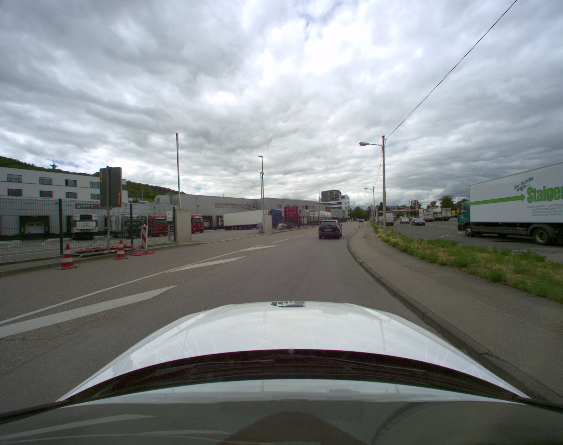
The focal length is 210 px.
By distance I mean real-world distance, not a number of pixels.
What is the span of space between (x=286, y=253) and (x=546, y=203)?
40.3 feet

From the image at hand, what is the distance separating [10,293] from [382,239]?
14.8 metres

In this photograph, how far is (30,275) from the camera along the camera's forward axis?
576cm

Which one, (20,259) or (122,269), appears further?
(20,259)

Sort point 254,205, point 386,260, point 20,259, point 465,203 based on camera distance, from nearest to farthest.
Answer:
1. point 386,260
2. point 20,259
3. point 465,203
4. point 254,205

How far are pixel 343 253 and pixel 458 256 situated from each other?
4.46 m

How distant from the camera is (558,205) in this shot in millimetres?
9260

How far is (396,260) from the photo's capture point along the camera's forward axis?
705 centimetres

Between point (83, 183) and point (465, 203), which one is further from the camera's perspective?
point (83, 183)

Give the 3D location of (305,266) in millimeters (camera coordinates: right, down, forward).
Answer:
(666, 1484, 6940)

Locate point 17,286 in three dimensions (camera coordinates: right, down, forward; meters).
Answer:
(-6.15, 1.47, 4.83)

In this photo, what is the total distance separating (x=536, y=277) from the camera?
12.9 feet

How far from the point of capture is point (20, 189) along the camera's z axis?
55.3 m

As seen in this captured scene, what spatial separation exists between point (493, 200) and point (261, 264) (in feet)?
49.1

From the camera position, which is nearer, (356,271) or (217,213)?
(356,271)

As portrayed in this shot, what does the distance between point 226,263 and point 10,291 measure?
16.1 ft

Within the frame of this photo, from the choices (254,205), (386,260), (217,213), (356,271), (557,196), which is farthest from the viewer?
(254,205)

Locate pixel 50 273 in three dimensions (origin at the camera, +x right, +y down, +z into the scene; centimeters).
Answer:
(-671, 148, 601)

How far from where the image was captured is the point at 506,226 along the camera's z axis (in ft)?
43.0

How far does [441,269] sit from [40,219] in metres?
57.8

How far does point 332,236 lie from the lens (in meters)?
17.4

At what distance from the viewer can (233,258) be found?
28.8 ft

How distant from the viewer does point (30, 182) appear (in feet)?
186
